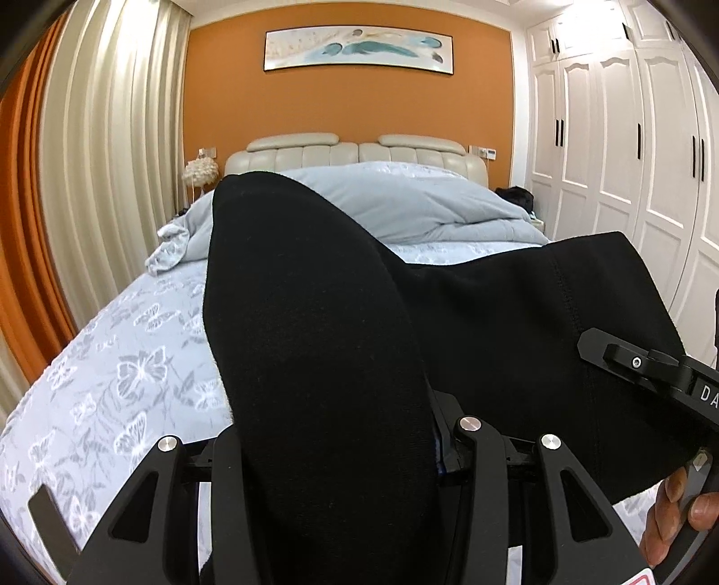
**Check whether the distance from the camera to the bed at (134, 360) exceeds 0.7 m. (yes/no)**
No.

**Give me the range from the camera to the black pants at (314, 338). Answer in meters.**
~0.081 m.

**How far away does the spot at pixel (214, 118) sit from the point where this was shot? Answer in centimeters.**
~160.6 cm.

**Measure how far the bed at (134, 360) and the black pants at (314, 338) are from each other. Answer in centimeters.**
~55.3 cm.

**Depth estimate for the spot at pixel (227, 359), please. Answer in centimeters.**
~7.8 cm.

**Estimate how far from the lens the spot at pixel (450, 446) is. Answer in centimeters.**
~7.7 cm.

